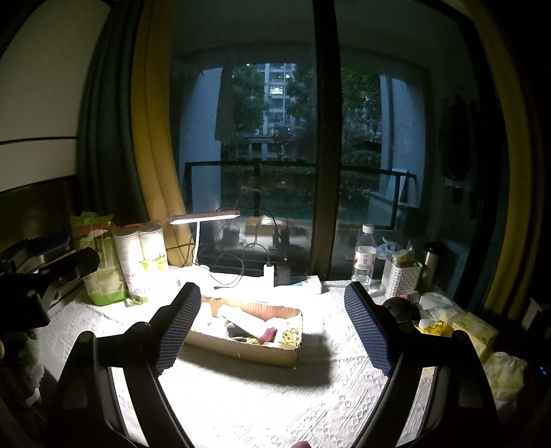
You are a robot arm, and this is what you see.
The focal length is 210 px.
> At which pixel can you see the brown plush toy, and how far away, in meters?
No brown plush toy in view, so I can't say.
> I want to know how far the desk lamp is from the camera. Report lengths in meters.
Roughly 0.430 m from the viewpoint.
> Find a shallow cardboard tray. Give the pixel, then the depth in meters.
(241, 350), 0.354 m
